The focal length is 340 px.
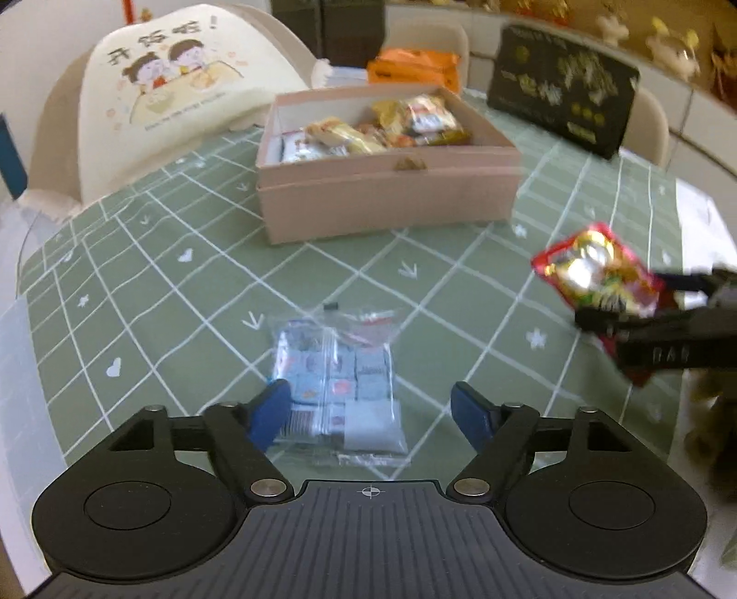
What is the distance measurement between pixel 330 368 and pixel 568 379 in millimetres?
142

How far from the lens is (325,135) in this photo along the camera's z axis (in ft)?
1.033

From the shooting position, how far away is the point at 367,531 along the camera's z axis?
50 millimetres

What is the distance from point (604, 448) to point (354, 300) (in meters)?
0.174

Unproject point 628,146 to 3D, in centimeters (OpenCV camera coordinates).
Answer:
(60.5, -37.4, 57.7)

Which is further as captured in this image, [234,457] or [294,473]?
[294,473]

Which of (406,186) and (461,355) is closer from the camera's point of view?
(461,355)

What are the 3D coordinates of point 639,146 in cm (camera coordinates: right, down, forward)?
(62.8, -37.2, 55.5)

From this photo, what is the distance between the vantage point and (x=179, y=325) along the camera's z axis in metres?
0.211

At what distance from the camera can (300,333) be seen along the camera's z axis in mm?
204

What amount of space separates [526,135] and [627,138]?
43.5 cm

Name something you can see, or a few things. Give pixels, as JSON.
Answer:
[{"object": "clear packet", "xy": [336, 383]}]

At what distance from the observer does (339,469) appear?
155mm

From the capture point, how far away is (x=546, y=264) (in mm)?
244

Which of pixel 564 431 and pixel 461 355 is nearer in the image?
pixel 564 431

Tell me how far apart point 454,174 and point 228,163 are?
26.8 cm

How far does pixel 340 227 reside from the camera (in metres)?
0.256

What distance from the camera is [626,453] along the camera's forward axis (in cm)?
6.1
